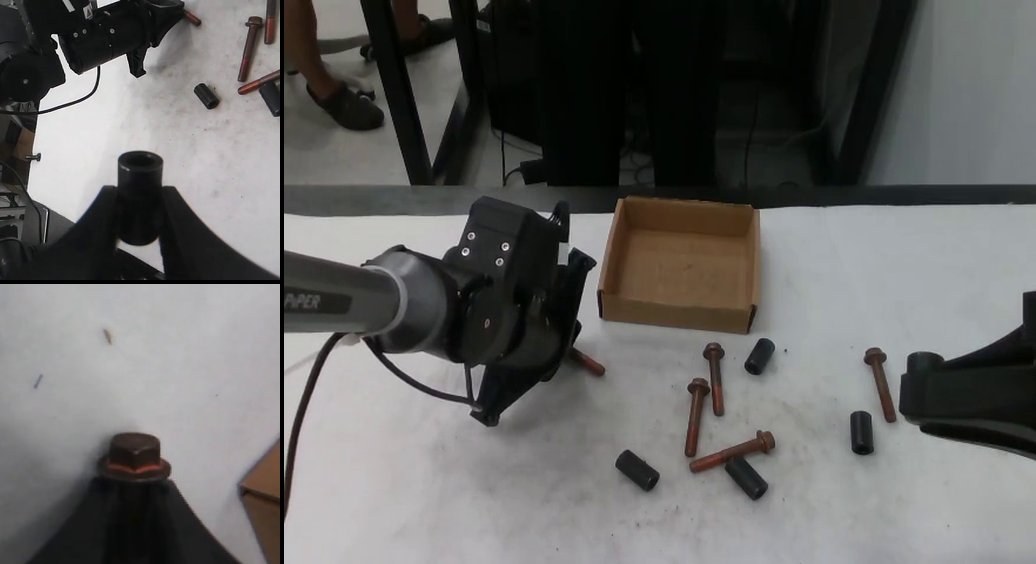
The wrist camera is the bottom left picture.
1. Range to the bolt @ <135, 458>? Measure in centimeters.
Around 11.0cm.
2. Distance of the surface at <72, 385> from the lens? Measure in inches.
That's 4.4in.
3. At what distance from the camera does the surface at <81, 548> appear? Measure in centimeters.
8.1cm, roughly.
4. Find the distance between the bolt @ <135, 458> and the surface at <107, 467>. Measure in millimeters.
Estimated: 9mm.
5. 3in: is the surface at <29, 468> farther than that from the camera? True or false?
True.
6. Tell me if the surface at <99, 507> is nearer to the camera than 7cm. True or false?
False.
